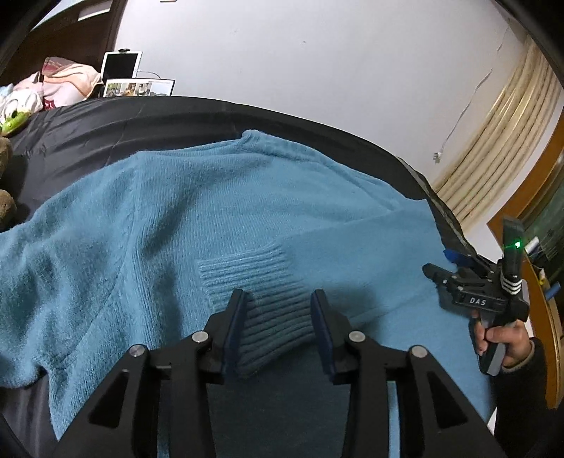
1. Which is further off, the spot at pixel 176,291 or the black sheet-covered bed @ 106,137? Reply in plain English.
The black sheet-covered bed @ 106,137 is further.
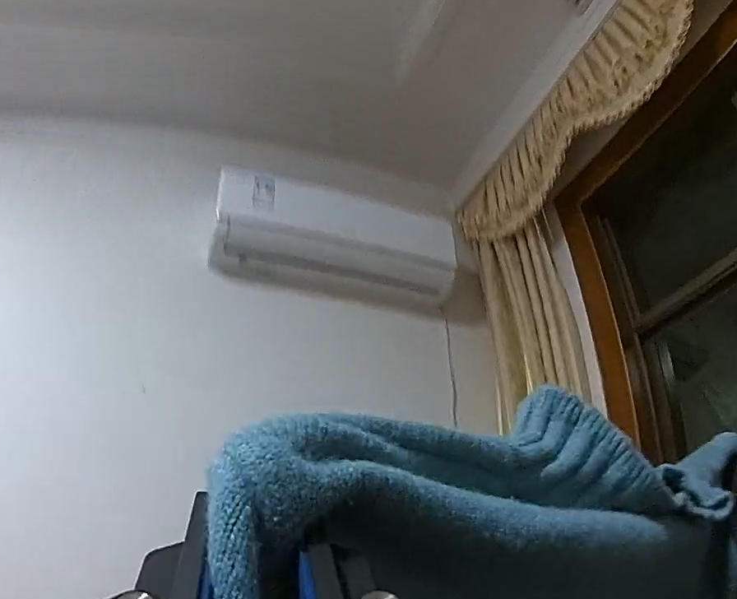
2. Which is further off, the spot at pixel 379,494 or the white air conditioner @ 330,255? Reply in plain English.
The white air conditioner @ 330,255 is further.
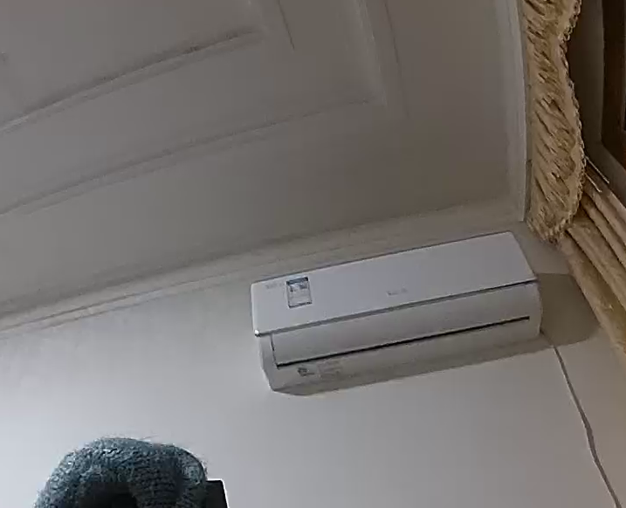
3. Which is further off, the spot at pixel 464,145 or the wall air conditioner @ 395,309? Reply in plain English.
The spot at pixel 464,145 is further.
